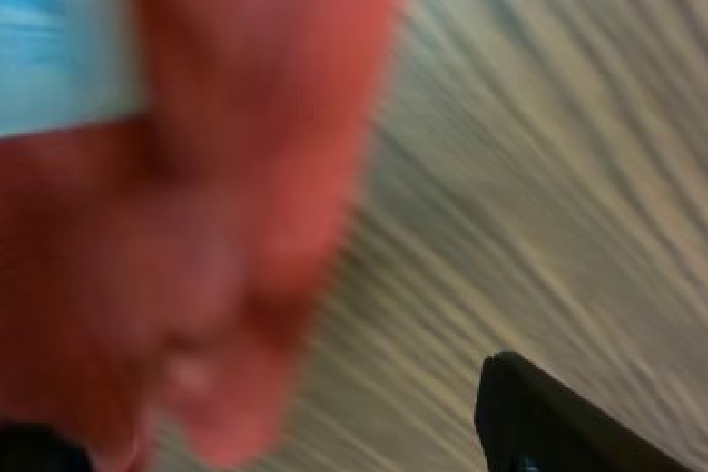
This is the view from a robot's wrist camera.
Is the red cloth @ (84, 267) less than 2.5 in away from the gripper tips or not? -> Yes
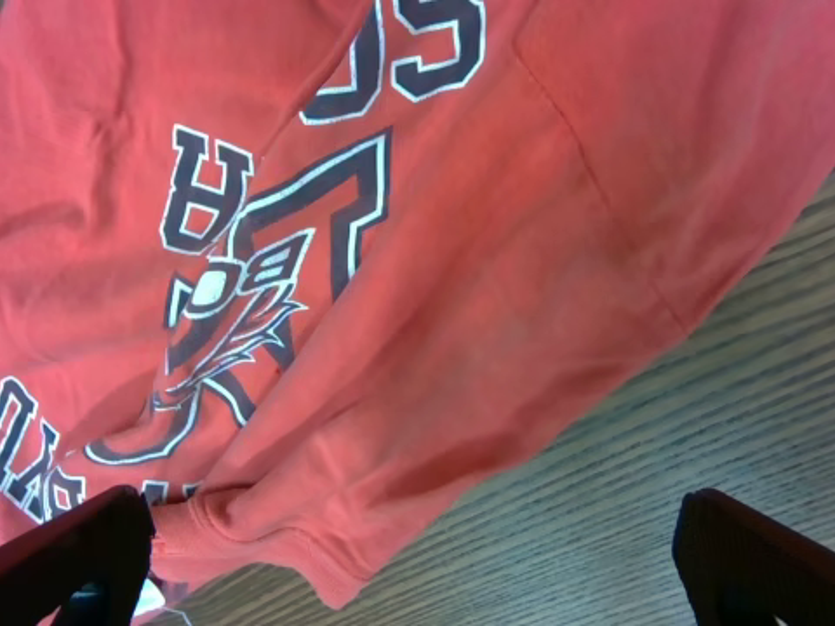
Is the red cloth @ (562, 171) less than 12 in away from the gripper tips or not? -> Yes
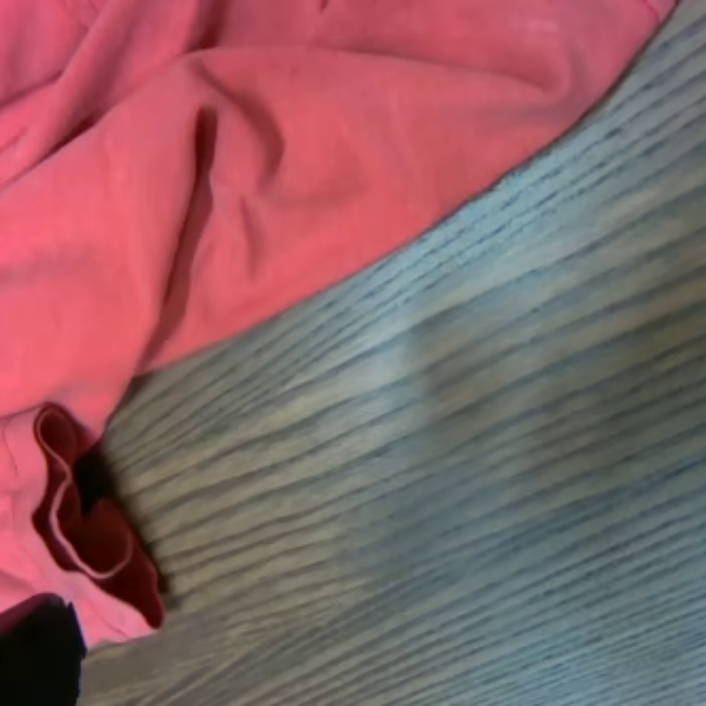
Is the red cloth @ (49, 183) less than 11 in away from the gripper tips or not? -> Yes
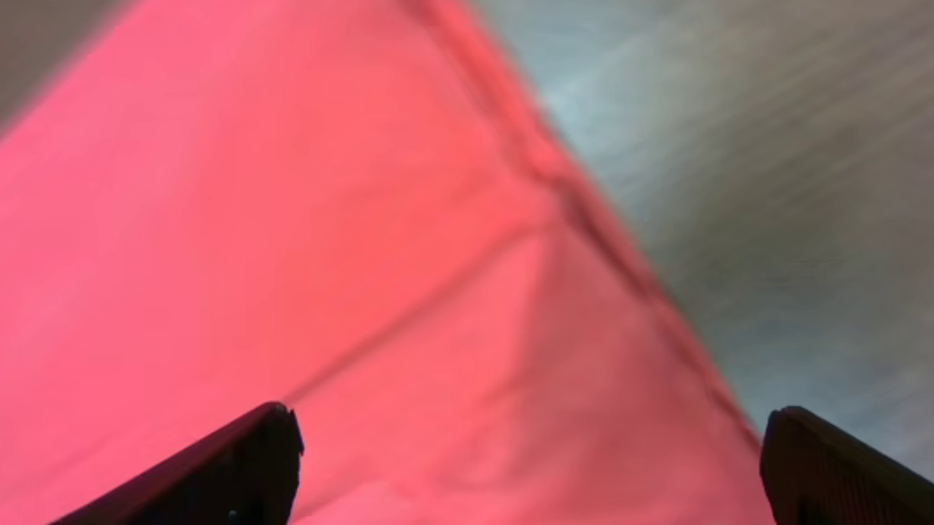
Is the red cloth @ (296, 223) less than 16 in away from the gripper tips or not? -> Yes
